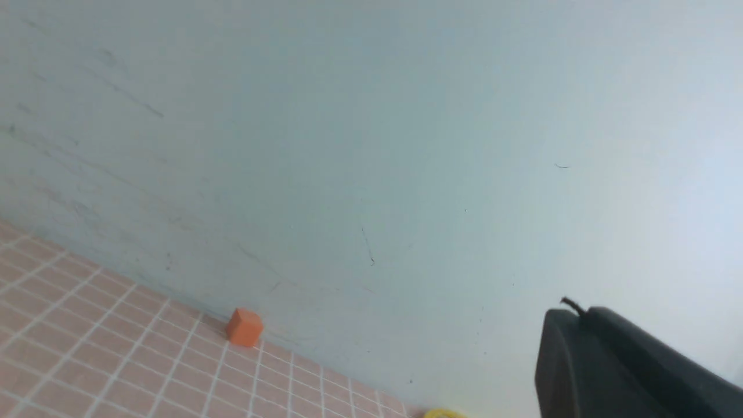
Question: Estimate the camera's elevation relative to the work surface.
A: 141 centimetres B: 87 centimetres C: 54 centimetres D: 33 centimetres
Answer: D

